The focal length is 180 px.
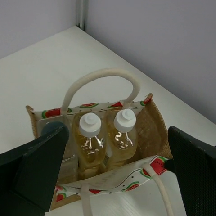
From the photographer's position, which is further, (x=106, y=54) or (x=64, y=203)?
(x=106, y=54)

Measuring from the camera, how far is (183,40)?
460 mm

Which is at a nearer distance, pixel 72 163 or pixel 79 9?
pixel 72 163

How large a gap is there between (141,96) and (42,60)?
0.316m

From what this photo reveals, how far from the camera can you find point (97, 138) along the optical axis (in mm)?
264

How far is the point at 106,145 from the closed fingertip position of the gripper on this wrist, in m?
0.133

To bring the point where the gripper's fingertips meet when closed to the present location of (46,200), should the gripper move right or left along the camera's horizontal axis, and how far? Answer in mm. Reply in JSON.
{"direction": "left", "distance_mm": 45}

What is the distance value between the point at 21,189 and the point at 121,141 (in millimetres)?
204

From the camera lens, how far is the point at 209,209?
0.260 feet

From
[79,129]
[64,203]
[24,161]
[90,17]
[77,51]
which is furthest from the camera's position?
[90,17]

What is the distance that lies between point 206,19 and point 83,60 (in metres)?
0.353

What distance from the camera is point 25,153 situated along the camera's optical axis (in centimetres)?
9.1

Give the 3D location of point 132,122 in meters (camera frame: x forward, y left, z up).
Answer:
(0.252, -0.035, -0.020)

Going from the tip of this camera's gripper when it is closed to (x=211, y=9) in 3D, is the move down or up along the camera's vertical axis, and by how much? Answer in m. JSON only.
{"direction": "up", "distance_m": 0.238}

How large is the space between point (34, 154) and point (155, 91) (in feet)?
1.607

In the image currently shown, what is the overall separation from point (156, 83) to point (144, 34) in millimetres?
154

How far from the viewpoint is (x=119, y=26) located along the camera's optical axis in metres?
0.572

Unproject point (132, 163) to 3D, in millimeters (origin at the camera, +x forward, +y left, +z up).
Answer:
(308, -43, -98)

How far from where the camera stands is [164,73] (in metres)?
0.561

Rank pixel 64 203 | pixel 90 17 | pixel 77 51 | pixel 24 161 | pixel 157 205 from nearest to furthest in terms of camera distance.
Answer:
1. pixel 24 161
2. pixel 64 203
3. pixel 157 205
4. pixel 77 51
5. pixel 90 17

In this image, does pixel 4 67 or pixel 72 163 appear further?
pixel 4 67

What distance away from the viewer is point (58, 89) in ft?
1.600

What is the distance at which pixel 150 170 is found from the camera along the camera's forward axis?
26.8 centimetres

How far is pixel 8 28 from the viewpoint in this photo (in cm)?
47.8

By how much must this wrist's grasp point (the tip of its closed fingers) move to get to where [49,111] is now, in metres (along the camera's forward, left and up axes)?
(0.129, 0.097, 0.014)

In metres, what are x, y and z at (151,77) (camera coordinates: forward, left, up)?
(0.605, -0.153, 0.106)

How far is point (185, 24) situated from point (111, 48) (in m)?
0.288
